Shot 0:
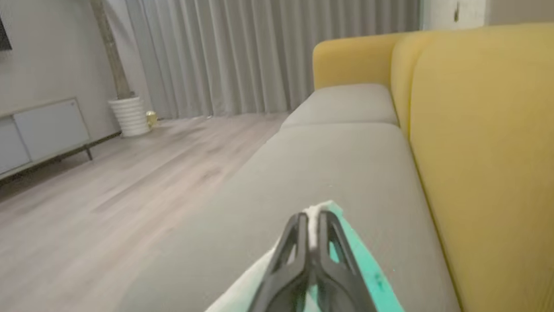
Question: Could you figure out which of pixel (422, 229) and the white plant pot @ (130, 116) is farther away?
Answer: The white plant pot @ (130, 116)

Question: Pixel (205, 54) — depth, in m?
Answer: Approx. 3.88 metres

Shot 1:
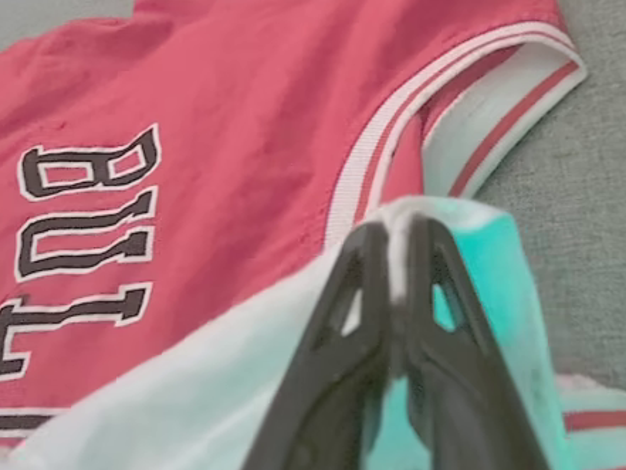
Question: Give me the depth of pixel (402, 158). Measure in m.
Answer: Approx. 0.19 metres

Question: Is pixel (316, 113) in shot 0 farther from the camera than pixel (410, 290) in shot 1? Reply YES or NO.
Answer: YES

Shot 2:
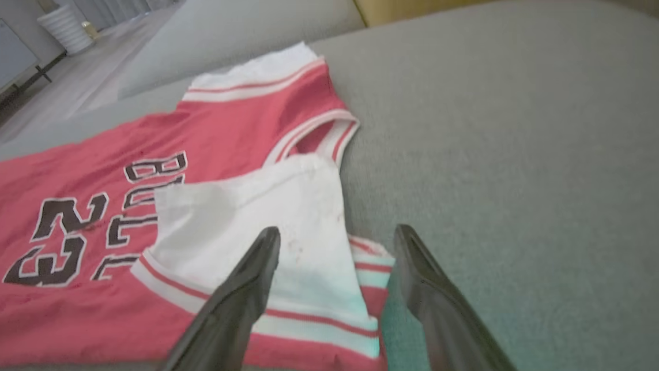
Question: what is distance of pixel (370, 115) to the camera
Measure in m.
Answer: Approx. 0.24 metres

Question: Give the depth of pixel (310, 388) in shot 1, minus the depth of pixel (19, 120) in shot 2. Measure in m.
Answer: -1.77 metres

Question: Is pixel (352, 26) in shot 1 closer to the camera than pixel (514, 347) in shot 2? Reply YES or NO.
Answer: NO

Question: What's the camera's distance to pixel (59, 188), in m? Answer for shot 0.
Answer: Approx. 2.22 metres

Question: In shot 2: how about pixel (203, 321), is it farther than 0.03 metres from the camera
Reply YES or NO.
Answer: YES

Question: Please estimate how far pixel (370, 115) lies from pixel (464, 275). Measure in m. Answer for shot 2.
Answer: Approx. 0.15 metres

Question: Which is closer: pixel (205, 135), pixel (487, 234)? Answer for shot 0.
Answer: Pixel (487, 234)

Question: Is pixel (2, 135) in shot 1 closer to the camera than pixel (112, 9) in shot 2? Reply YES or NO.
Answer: YES

